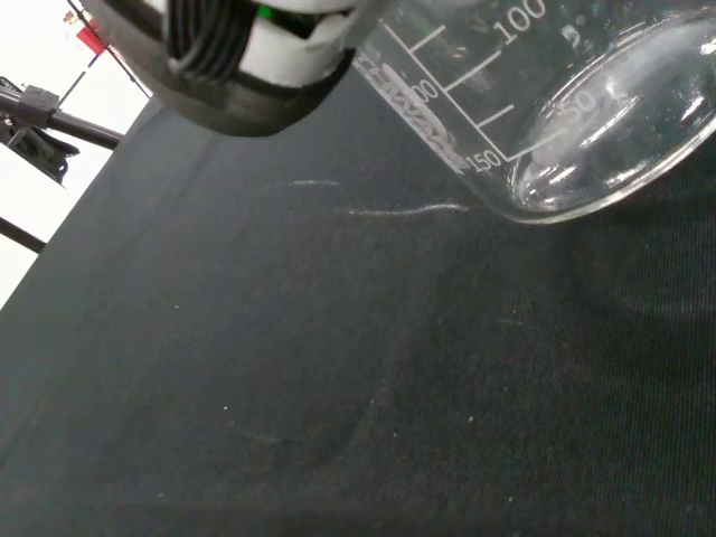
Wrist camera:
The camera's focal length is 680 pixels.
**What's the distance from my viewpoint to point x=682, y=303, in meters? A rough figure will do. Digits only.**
0.13

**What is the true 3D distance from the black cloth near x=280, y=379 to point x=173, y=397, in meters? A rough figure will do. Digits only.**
0.06

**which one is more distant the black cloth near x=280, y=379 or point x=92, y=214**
point x=92, y=214

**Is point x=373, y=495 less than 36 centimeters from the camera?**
Yes.

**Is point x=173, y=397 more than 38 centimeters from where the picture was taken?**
No.

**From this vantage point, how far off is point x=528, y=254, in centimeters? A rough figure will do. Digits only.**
17

